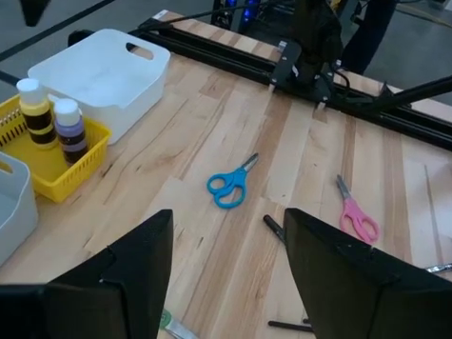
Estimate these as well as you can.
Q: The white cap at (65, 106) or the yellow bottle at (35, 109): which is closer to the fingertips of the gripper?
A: The white cap.
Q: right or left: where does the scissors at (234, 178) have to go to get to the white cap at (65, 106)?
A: Left.
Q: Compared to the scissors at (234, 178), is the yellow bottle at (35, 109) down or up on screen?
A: Up.
